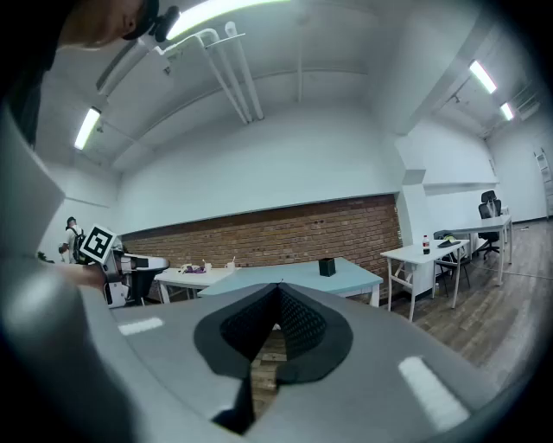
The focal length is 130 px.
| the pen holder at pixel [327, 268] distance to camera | 34 in |
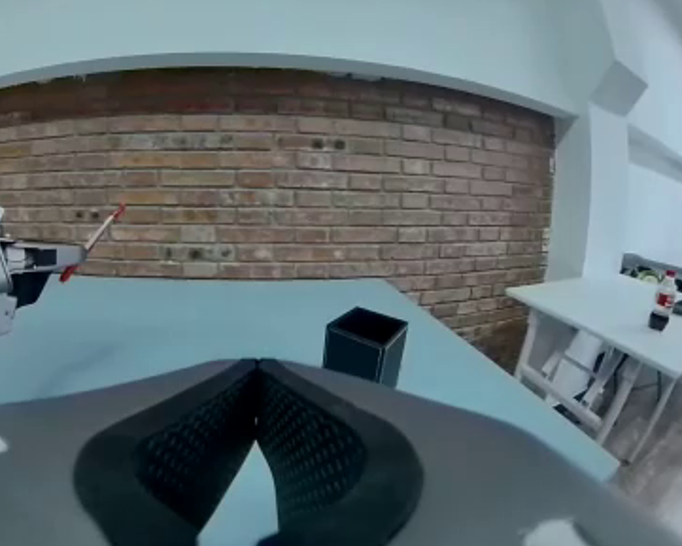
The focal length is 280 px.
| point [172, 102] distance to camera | 25 in |
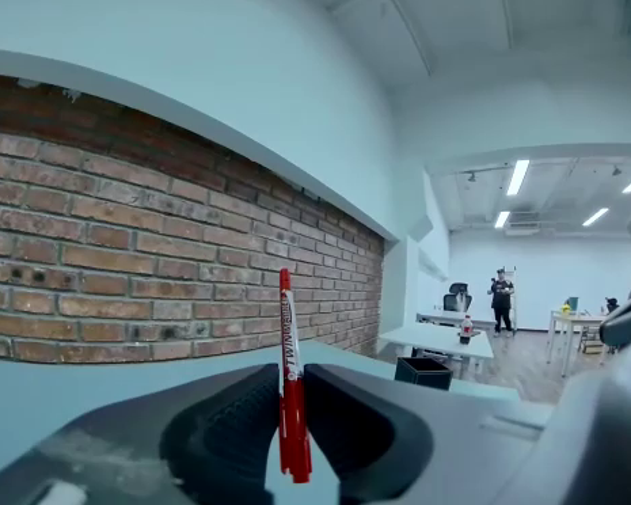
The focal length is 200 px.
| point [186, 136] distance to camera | 19 in |
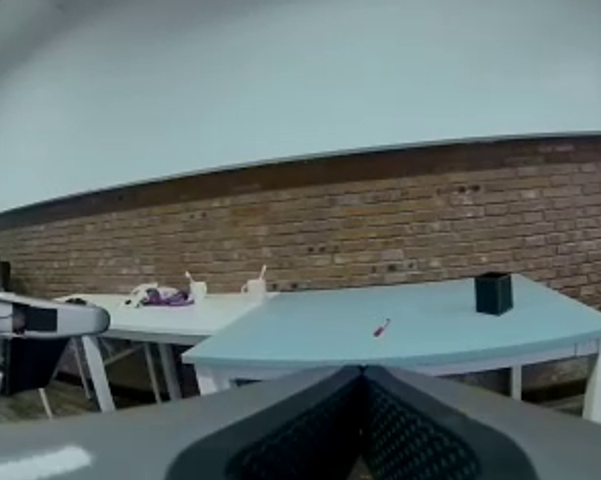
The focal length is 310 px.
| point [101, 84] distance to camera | 70 in |
